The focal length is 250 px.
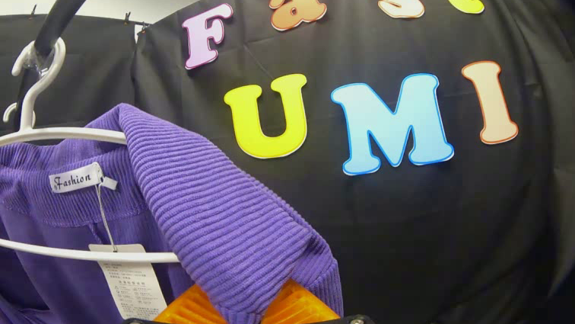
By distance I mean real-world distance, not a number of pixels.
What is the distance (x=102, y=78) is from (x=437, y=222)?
164.6 cm

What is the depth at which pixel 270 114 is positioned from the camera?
0.907 meters

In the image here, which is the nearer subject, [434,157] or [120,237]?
[120,237]

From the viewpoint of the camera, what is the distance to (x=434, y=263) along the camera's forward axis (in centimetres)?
73.3

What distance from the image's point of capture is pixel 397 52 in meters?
0.721

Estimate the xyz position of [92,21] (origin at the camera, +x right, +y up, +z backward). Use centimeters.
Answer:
(-105.5, 90.3, -80.5)

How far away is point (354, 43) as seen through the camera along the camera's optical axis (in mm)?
768

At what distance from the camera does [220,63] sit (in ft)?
3.124

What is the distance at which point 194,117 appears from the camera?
999 mm

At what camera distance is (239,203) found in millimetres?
118

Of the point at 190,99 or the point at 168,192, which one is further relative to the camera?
the point at 190,99

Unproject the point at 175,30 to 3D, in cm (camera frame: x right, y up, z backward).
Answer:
(-56.8, 80.0, -101.1)

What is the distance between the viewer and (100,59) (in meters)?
0.878

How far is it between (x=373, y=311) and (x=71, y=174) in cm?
110.4

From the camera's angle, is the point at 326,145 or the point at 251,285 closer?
the point at 251,285

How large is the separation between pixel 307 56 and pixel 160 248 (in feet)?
2.889

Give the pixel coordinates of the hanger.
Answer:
(46, 136)

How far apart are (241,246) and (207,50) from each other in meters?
1.106
